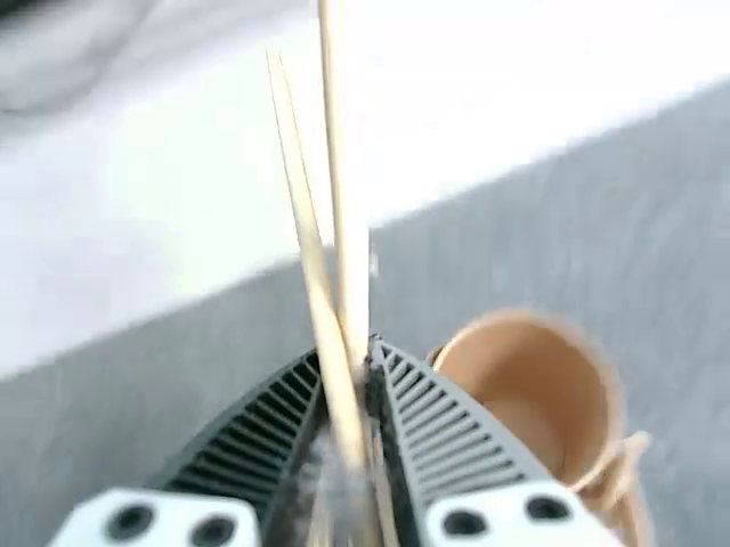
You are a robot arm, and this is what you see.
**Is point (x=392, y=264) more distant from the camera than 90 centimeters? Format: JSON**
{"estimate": false}

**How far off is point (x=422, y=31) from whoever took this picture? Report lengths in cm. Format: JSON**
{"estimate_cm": 36.7}

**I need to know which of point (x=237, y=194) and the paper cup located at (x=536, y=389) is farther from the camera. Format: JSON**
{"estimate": "point (x=237, y=194)"}

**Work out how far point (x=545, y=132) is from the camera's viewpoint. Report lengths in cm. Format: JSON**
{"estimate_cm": 48.2}

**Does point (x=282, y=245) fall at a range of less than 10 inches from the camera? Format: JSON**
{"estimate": false}

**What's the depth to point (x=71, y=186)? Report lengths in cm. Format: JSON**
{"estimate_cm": 37.5}

